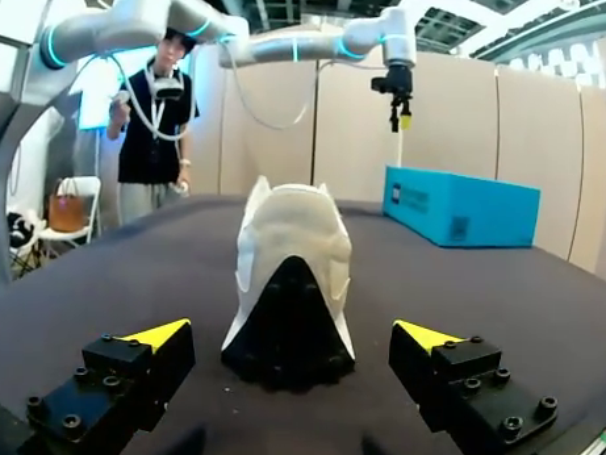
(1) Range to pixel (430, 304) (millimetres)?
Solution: 270
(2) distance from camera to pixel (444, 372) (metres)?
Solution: 0.064
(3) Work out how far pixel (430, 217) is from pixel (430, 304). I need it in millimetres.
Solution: 307
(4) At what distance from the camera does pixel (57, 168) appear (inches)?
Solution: 75.3
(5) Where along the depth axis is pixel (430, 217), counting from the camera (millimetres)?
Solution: 531
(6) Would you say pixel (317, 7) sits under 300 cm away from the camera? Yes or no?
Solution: no
